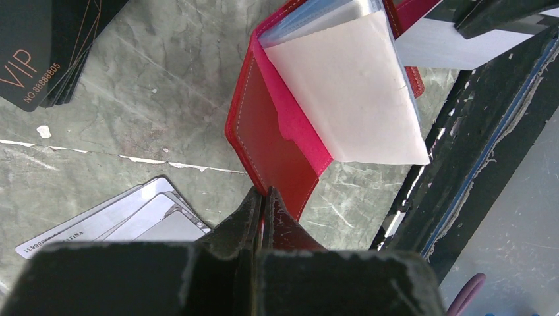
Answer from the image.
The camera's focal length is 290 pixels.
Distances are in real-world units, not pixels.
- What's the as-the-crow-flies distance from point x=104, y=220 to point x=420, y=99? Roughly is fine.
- I get 9 in.
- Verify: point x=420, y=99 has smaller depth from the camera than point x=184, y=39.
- nope
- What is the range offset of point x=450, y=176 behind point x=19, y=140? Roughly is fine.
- It's 4 in farther away.
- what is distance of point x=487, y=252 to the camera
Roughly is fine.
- It's about 13 in away.
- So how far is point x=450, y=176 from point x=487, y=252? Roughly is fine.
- It's about 6 in.
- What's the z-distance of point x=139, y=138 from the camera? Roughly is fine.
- Roughly 6 in.
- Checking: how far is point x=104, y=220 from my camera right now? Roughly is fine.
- About 7 in.
